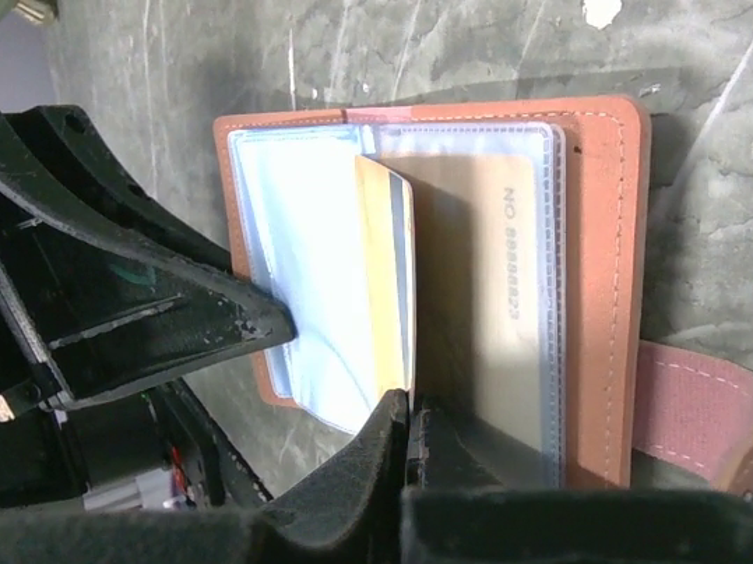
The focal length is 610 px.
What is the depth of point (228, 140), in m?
0.192
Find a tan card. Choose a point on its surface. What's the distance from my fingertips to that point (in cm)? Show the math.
Where the fingertips would meet: pixel (417, 408), depth ≈ 14.9 cm
Tan card: pixel (477, 356), depth ≈ 13.2 cm
Forward = object depth - fingertip depth = 13.2 - 14.9 = -1.7 cm
Right of the fingertips ≈ 1.3 cm
Down from the fingertips ≈ -1.3 cm
Straight-line distance = √(forward² + right² + down²) = √((-1.7)² + 1.3² + (-1.3)²) = 2.5 cm
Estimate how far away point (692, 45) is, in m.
0.090
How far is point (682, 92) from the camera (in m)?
0.093
